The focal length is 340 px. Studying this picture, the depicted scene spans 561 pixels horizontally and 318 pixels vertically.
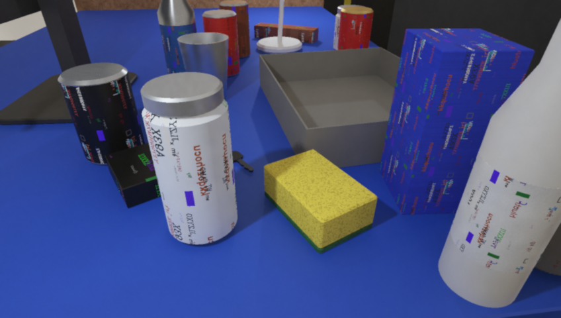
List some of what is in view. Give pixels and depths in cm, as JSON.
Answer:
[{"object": "can", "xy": [102, 108], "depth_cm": 38.9}, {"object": "box", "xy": [134, 174], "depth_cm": 36.8}, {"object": "sponge", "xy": [319, 199], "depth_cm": 31.0}]

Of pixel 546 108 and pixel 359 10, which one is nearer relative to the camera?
pixel 546 108

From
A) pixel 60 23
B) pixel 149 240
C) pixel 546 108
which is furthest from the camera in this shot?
pixel 60 23

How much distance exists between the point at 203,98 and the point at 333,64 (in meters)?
0.485

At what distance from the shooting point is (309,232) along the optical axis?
312 mm

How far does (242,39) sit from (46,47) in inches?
21.46

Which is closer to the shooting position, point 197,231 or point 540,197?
point 540,197

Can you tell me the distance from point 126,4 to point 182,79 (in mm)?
1384

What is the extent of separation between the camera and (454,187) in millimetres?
336

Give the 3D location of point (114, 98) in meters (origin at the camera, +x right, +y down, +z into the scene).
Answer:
(-0.191, -0.069, 0.392)

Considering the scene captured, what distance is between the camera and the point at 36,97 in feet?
1.935

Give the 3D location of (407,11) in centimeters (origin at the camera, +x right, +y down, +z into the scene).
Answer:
(53.8, -62.1, 144.2)

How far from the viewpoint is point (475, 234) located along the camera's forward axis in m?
0.244

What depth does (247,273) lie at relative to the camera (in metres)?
0.290

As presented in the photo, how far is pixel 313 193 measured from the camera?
0.318 metres

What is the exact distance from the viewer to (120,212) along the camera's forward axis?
355 mm

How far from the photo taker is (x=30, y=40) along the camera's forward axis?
0.969 meters

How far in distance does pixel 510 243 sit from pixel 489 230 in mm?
14
